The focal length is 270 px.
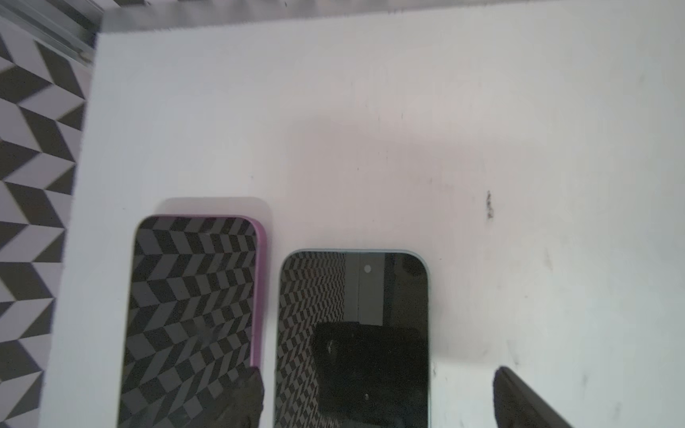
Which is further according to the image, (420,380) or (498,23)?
(498,23)

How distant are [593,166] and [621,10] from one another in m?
0.08

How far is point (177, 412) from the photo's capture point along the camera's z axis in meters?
0.14

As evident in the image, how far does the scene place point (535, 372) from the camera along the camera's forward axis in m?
0.11

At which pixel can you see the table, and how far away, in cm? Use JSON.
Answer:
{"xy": [539, 133], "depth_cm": 12.4}

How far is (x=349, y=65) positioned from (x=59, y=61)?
0.22 metres

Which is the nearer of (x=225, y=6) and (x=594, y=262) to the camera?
(x=594, y=262)

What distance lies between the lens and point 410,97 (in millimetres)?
143

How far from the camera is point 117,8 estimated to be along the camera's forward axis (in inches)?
8.69

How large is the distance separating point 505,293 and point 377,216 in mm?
68

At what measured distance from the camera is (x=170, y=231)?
15.1 centimetres

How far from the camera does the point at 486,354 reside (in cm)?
11.4

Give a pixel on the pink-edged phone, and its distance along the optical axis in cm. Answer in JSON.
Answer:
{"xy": [193, 299], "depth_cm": 14.3}

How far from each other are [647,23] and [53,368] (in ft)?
1.19

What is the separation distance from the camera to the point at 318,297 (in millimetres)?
131

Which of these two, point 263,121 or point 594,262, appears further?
point 263,121

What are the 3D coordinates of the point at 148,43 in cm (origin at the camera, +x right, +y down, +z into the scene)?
(-12.5, -10.4, 19.5)

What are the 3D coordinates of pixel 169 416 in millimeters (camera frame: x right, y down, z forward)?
(-85, 94, 137)

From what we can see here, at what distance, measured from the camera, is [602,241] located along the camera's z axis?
11.0 centimetres
